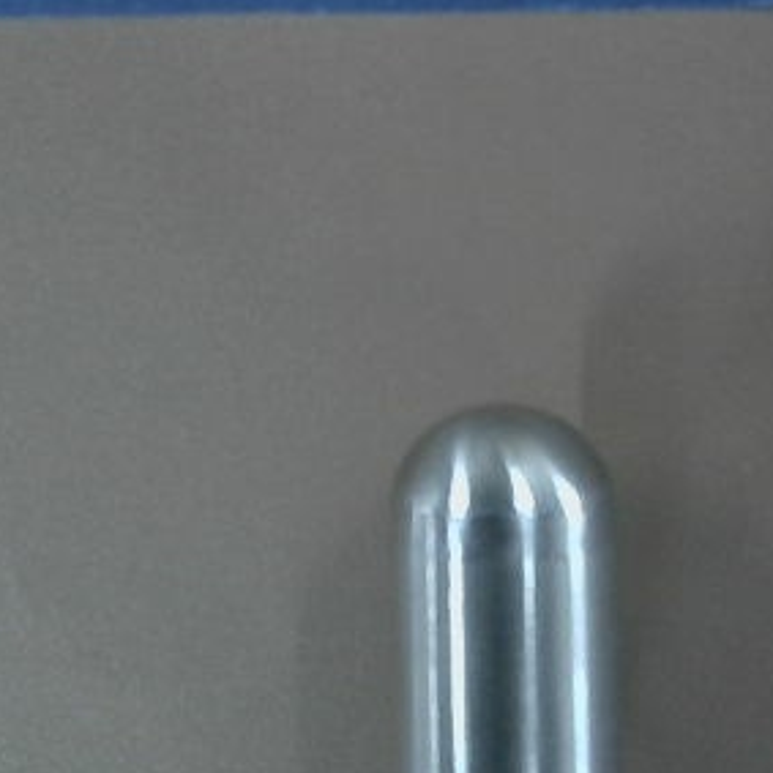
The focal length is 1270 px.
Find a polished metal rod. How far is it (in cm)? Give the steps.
Pixel: (503, 490)
Edges: (409, 696), (613, 692)
Size in the image = √((613 - 409)² + (696 - 692)²) = 204 px
Physical size ≈ 2.4 cm
Distance = focal length · physical size / size in the image = 1270 · 2.4 / 204 = 14.9 cm
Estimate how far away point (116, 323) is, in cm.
17.2
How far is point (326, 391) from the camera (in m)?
0.17
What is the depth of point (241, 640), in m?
0.18
